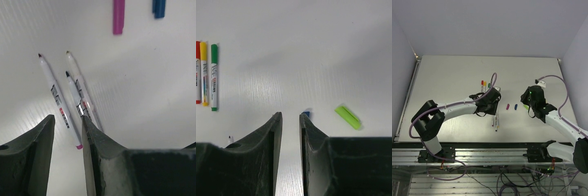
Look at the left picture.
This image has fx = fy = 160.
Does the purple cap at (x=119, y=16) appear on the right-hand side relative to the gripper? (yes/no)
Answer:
yes
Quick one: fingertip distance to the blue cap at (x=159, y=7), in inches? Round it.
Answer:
6 inches
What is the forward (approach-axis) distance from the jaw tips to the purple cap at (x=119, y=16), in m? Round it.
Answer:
0.10 metres
